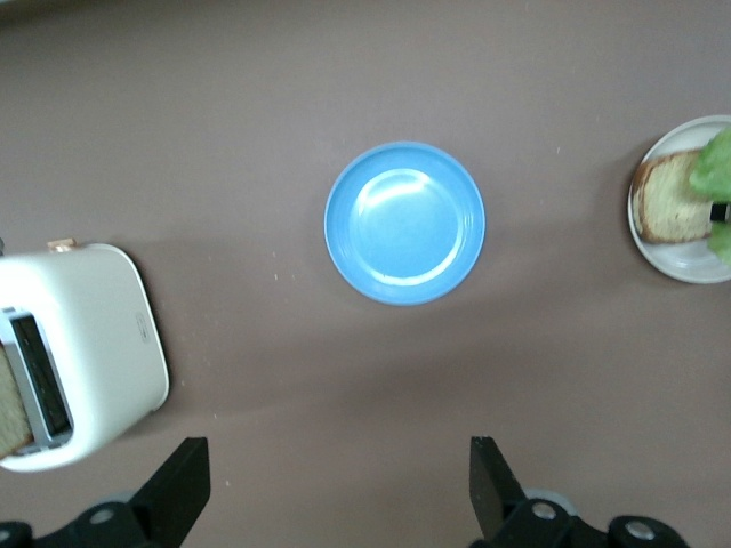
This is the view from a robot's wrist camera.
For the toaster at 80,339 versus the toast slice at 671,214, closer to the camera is the toaster.
